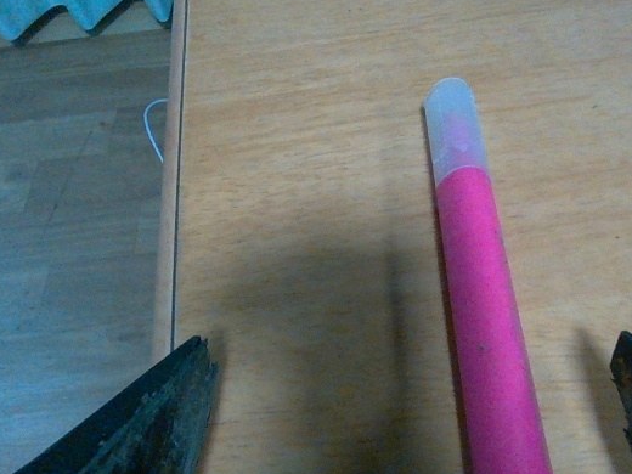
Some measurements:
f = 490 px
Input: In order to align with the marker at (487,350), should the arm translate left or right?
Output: right
